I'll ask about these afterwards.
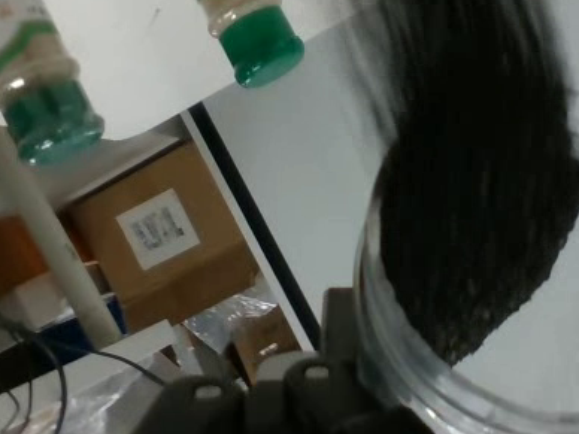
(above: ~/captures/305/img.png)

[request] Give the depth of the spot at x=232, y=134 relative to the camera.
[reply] The camera is 103.5 cm from the spot at x=232, y=134.
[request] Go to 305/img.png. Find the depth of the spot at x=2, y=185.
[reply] Its depth is about 123.3 cm.
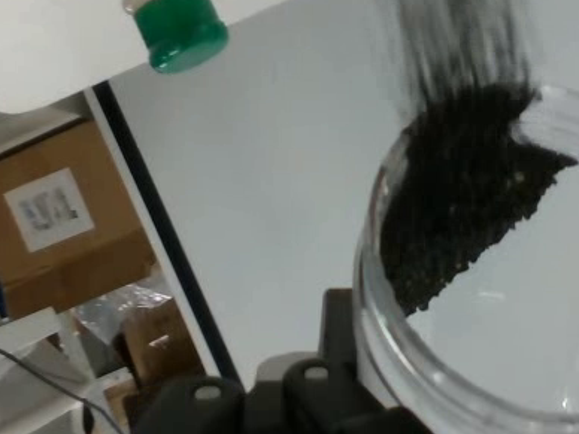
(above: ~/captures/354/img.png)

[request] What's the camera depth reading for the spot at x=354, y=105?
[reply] Looks like 95.9 cm.
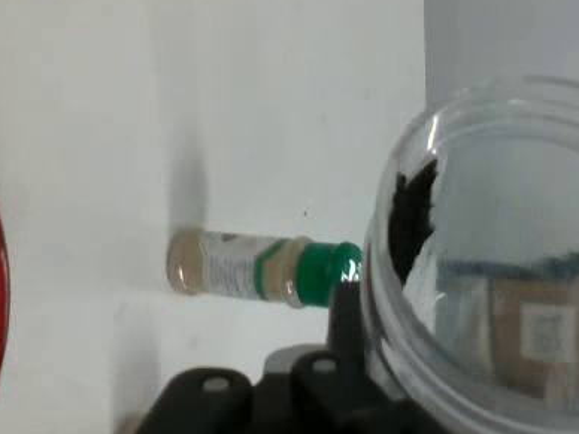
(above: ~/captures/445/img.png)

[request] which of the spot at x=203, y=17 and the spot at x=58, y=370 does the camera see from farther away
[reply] My answer is the spot at x=203, y=17.
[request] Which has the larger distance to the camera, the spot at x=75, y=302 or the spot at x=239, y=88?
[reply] The more distant is the spot at x=239, y=88.
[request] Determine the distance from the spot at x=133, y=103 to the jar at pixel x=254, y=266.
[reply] Somewhere around 10.0 cm.
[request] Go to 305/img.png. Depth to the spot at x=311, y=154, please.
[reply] Maybe 101.5 cm.
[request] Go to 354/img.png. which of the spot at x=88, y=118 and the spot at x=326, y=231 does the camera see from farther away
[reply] The spot at x=88, y=118 is farther.
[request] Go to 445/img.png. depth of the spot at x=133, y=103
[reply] It's 45.1 cm away.
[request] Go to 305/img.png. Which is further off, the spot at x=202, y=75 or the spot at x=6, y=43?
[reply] It's the spot at x=202, y=75.
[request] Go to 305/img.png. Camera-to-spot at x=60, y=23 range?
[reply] Approximately 52.3 cm.
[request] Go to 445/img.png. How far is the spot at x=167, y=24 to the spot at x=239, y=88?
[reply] The distance is about 7.6 cm.
